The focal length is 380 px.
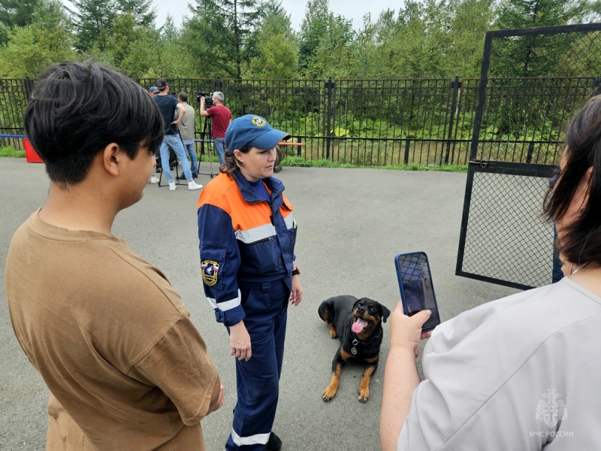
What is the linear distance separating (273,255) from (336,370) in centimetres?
140

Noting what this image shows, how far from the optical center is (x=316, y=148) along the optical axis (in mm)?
12055

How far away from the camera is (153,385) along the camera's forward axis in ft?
3.34

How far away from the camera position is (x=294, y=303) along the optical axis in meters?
2.54

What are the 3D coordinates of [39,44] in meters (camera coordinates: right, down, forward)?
(-14.51, -10.04, 21.19)

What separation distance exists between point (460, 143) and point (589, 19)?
26.0 ft

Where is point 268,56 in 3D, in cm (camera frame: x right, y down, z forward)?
(-175, -922, 2084)

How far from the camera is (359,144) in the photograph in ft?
39.2

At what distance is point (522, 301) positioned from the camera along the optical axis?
2.38 feet

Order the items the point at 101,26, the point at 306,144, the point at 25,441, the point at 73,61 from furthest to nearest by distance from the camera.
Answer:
the point at 101,26
the point at 306,144
the point at 25,441
the point at 73,61

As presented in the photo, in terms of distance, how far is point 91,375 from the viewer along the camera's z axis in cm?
93

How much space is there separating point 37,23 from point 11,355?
30.1 metres

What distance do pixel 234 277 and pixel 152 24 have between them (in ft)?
132

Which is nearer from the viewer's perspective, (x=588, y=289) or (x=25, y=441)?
(x=588, y=289)

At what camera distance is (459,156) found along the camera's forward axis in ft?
36.2

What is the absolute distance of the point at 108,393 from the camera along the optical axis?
97cm

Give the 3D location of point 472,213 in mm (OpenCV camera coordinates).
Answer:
(2940, -199, 6531)

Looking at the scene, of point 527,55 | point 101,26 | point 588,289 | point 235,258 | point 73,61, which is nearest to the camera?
point 588,289

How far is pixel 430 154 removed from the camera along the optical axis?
11727 millimetres

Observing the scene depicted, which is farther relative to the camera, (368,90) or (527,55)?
(368,90)

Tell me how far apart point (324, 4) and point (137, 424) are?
43037mm

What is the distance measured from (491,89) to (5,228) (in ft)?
33.2

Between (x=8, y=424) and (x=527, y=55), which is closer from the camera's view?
(x=8, y=424)
